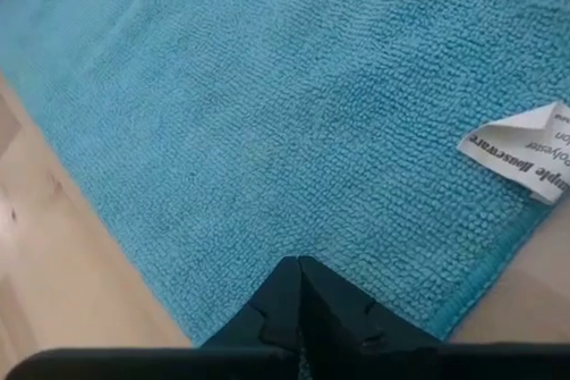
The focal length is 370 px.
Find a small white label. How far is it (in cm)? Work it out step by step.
Location: (539, 146)
Edges: (514, 180), (562, 103)
Apparent span = √((562 − 514)² + (180 − 103)²) = 91 px
Physical span ≈ 2.2 cm
Distance from the camera = focal length × physical span / apparent span = 370 × 2.2 / 91 = 8.9 cm
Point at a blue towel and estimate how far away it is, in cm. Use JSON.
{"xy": [255, 123], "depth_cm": 13.3}
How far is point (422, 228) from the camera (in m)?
0.10
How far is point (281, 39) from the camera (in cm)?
13.8
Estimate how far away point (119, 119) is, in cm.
17.1
